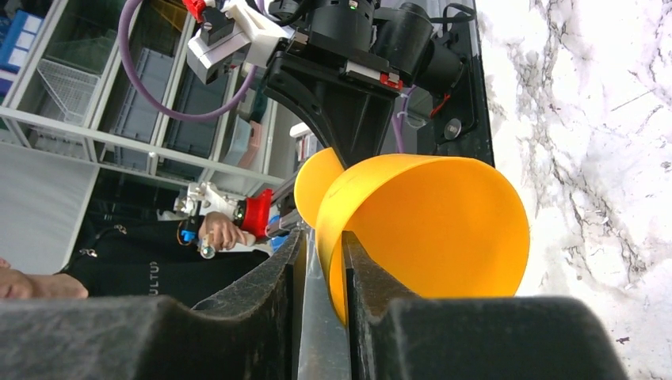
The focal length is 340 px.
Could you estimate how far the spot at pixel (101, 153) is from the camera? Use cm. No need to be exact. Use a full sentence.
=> The camera sees the spot at pixel (101, 153) at a depth of 203 centimetres.
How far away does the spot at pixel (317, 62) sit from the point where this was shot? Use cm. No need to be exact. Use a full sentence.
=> Measured from the camera, the spot at pixel (317, 62) is 26 centimetres away.
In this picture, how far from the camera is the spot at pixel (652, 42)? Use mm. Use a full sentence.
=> From the lens, the spot at pixel (652, 42) is about 287 millimetres away.
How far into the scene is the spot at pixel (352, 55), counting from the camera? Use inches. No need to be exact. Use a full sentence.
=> The range from the camera to the spot at pixel (352, 55) is 10 inches.
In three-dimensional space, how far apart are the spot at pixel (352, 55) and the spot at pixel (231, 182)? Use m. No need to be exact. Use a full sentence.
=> Taking depth into account, the spot at pixel (352, 55) and the spot at pixel (231, 182) are 2.09 metres apart.
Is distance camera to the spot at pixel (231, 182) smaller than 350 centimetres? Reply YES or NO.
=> YES
